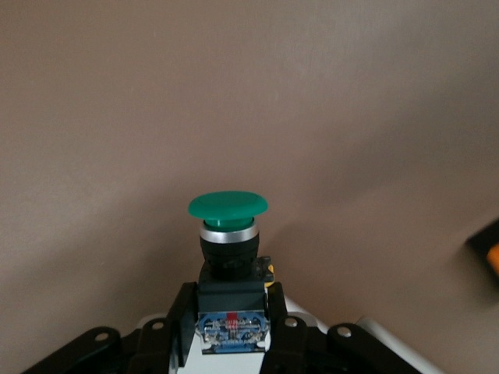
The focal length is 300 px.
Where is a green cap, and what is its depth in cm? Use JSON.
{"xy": [228, 206], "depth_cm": 14.3}
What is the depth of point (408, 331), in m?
0.35
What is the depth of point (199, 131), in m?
0.30
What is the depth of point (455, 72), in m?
0.30
